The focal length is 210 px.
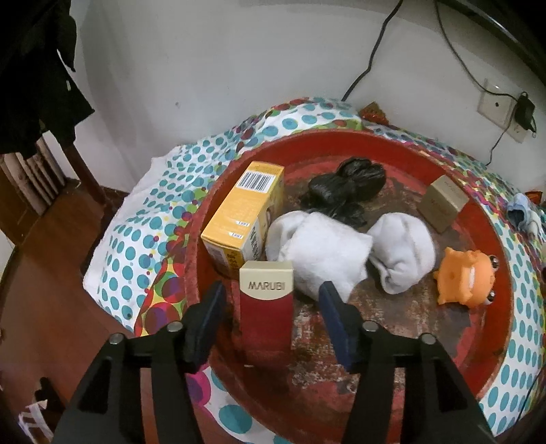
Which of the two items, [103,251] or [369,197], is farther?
[103,251]

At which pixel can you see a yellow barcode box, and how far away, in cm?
[244,219], 13.6 cm

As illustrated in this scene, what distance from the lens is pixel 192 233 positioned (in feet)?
0.485

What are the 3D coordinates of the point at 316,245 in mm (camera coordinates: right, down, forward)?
(27, 8, 128)

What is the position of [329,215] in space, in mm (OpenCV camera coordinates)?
(50, -14, 177)

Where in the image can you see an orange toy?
(467, 279)

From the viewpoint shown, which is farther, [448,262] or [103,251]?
[103,251]

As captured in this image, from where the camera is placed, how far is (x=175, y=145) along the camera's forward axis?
611mm

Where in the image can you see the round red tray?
(491, 345)

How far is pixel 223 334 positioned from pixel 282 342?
45 millimetres

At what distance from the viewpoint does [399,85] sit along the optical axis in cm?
27.5

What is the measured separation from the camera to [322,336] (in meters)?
0.136

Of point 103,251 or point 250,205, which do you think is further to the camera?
point 103,251

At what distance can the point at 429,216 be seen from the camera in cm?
19.0

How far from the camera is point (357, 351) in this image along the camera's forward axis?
0.209ft

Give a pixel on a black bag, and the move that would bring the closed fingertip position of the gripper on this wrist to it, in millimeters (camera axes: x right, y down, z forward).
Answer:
[347,189], offset (73, -75, 59)

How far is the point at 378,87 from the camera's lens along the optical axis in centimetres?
30.0

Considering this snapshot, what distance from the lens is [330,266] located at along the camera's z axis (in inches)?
4.83

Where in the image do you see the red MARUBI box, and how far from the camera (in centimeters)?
(266,309), 10.5 centimeters

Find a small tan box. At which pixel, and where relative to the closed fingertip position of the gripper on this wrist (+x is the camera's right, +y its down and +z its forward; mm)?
(442,203), offset (180, -65, 36)

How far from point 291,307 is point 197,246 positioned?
0.078 metres

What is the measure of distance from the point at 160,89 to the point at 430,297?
0.730 meters

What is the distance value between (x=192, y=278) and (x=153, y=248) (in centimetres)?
23.9
